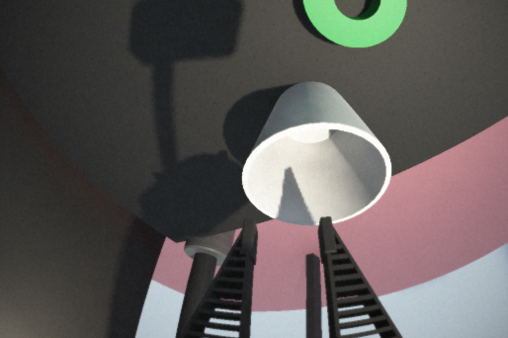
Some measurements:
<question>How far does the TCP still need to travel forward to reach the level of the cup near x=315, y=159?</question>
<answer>about 7.4 centimeters</answer>
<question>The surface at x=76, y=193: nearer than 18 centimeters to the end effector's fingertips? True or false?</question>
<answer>false</answer>
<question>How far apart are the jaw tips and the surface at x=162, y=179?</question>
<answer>about 20.6 centimeters</answer>
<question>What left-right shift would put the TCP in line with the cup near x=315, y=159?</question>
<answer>right 2.7 centimeters</answer>
